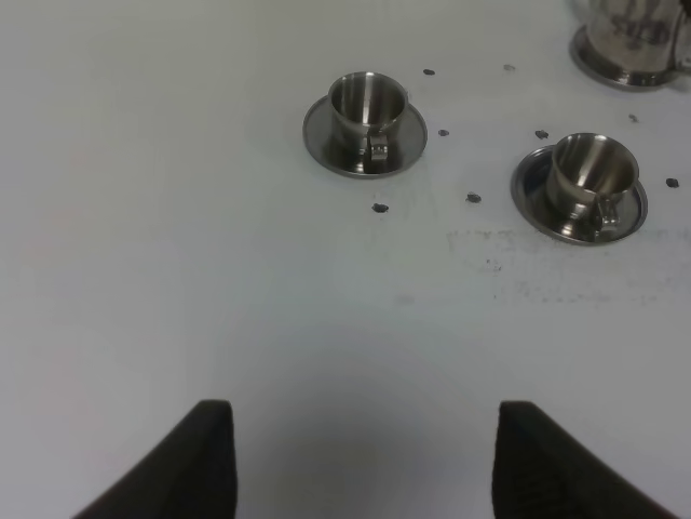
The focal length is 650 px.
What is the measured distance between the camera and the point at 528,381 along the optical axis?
1.338 ft

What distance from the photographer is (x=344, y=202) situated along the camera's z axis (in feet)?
1.601

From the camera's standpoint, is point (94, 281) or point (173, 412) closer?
point (173, 412)

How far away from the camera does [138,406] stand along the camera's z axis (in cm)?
38.3

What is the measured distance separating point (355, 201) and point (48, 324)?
8.81 inches

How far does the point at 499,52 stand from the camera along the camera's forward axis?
1.983 feet

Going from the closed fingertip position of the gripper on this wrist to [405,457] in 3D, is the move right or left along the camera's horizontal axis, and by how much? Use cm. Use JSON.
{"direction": "right", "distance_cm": 2.7}

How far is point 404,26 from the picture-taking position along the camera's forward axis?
2.033 feet

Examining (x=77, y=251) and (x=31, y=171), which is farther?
(x=31, y=171)

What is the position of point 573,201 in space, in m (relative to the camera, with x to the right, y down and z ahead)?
(0.158, -0.044, 0.467)

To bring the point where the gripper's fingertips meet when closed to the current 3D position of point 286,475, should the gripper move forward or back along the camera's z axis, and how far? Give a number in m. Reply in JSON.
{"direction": "forward", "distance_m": 0.241}

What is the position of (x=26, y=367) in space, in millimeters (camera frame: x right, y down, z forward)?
(-193, 61, 393)

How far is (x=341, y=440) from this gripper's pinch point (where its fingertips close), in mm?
265

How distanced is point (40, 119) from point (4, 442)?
0.876ft

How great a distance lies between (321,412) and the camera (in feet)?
1.272

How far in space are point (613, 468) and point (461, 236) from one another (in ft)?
0.597

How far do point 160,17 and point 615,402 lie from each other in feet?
1.641

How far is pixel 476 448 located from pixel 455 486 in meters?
0.026

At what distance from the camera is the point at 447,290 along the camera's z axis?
44.6 centimetres

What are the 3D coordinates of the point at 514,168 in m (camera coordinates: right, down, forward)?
(0.129, -0.075, 0.518)

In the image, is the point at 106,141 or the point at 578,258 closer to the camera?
the point at 578,258

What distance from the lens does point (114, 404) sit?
0.382m

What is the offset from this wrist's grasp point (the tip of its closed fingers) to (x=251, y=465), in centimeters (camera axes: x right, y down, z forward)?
(-5.9, 8.2, 24.3)

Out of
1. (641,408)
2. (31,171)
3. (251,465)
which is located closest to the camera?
(251,465)

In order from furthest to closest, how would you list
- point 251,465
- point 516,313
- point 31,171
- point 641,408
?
point 31,171 > point 516,313 > point 641,408 > point 251,465

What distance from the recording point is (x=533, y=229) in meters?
0.482

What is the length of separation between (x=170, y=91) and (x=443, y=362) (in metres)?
0.322
